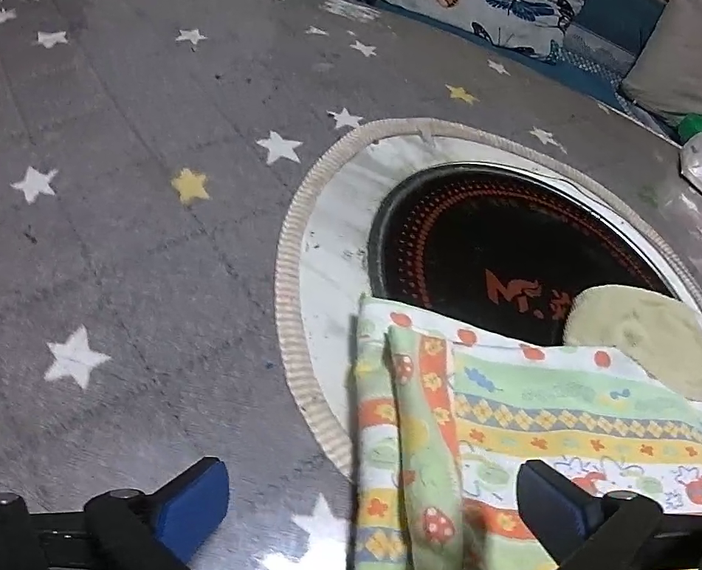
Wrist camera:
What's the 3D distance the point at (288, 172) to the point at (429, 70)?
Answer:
209 millimeters.
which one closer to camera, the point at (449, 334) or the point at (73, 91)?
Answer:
The point at (449, 334).
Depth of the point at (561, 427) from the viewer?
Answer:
207 millimeters.
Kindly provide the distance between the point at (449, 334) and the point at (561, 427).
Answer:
63 millimeters.
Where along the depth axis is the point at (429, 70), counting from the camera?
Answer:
425 millimeters.
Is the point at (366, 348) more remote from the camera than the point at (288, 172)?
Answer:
No.
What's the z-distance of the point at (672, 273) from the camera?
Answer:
356 millimeters.
